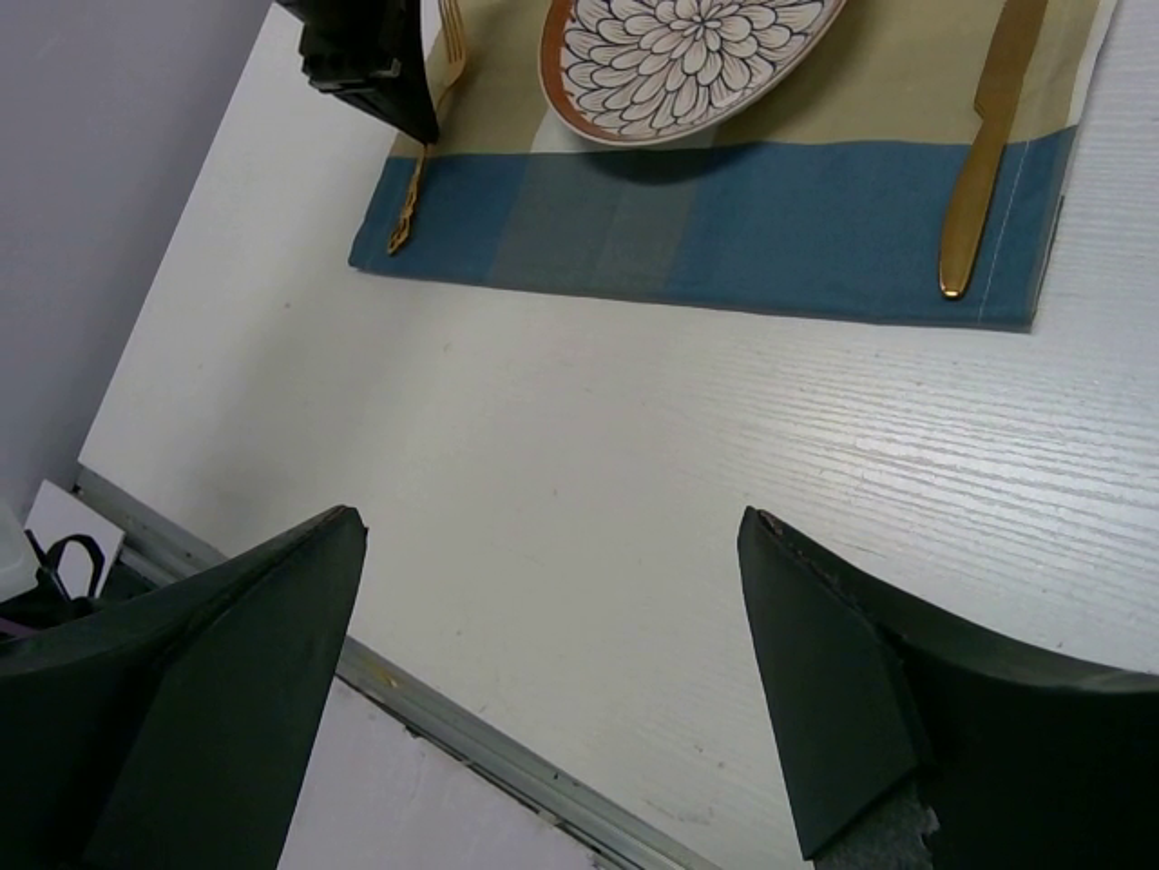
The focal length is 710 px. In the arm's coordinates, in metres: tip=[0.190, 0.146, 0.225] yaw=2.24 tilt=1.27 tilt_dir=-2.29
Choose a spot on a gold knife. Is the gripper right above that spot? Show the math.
Gold knife: pixel (1011, 44)
Going straight down, the gripper lands at: (807, 617)
Error right in the image ≈ 0.126 m
Error up in the image ≈ 0.266 m
Image right, in the arm's axes = (cos(yaw), sin(yaw)) = (cos(2.24), sin(2.24)) = (-0.620, 0.784)
Image up, in the arm's axes = (-sin(yaw), cos(yaw)) = (-0.784, -0.620)
Move = error right * image right + error up * image up = 0.126 * (-0.620, 0.784) + 0.266 * (-0.784, -0.620) = (-0.287, -0.066) m
New position = tip + move = (0.190, 0.146) + (-0.287, -0.066) = (-0.097, 0.080) m
Distance to move = sqrt((-0.287)^2 + (-0.066)^2) = 0.294 m
Lined up (within 0.02 m)? 0.294 >= 0.02, so no
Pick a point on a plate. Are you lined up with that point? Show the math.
Plate: pixel (634, 71)
Going straight down, the gripper lands at: (807, 617)
Error right in the image ≈ -0.072 m
Error up in the image ≈ 0.346 m
Image right, in the arm's axes = (cos(yaw), sin(yaw)) = (cos(2.24), sin(2.24)) = (-0.620, 0.784)
Image up, in the arm's axes = (-sin(yaw), cos(yaw)) = (-0.784, -0.620)
Move = error right * image right + error up * image up = -0.072 * (-0.620, 0.784) + 0.346 * (-0.784, -0.620) = (-0.227, -0.271) m
New position = tip + move = (0.190, 0.146) + (-0.227, -0.271) = (-0.037, -0.125) m
Distance to move = sqrt((-0.227)^2 + (-0.271)^2) = 0.354 m
Lined up (within 0.02 m)? 0.354 >= 0.02, so no
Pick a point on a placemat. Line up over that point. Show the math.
Placemat: pixel (803, 207)
Going straight down, the gripper lands at: (807, 617)
Error right in the image ≈ 0.019 m
Error up in the image ≈ 0.212 m
Image right, in the arm's axes = (cos(yaw), sin(yaw)) = (cos(2.24), sin(2.24)) = (-0.620, 0.784)
Image up, in the arm's axes = (-sin(yaw), cos(yaw)) = (-0.784, -0.620)
Move = error right * image right + error up * image up = 0.019 * (-0.620, 0.784) + 0.212 * (-0.784, -0.620) = (-0.178, -0.117) m
New position = tip + move = (0.190, 0.146) + (-0.178, -0.117) = (0.012, 0.029) m
Distance to move = sqrt((-0.178)^2 + (-0.117)^2) = 0.213 m
Lined up before the move (within 0.02 m)? 0.213 >= 0.02, so no
